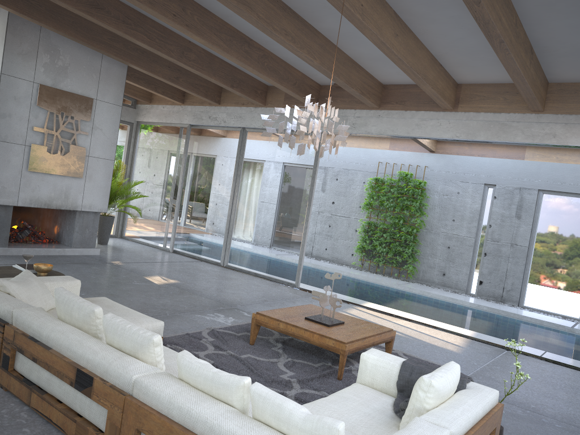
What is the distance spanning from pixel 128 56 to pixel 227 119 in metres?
2.28

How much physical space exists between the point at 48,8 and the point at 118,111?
2.13m

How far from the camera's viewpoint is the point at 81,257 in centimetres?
851

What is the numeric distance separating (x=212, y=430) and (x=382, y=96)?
6.54 meters

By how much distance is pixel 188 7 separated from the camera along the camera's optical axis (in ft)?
20.1

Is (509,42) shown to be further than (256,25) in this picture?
No

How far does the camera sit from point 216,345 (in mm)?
4853

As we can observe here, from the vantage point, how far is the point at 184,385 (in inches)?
100

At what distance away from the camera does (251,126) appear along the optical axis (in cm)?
946

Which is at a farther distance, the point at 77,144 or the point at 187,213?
the point at 187,213

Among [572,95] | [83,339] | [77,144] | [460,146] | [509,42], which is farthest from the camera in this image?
[460,146]

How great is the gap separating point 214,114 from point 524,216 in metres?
6.74

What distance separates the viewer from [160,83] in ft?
33.0

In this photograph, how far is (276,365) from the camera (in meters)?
4.60

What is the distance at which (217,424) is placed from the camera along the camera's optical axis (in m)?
2.24

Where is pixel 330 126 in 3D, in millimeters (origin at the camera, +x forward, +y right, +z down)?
(4269, 344, -773)

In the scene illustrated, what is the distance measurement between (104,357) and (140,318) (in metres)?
1.65

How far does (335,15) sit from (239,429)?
4.90m

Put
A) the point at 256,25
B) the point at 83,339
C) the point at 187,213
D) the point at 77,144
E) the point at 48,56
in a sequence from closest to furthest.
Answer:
the point at 83,339 < the point at 256,25 < the point at 48,56 < the point at 77,144 < the point at 187,213

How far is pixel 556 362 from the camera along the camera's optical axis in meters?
6.35

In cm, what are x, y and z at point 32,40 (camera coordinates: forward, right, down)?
(756, -387, -266)

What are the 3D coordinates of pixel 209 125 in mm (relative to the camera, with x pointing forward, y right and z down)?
(10195, -1627, -1868)

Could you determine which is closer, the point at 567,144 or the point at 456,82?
the point at 567,144
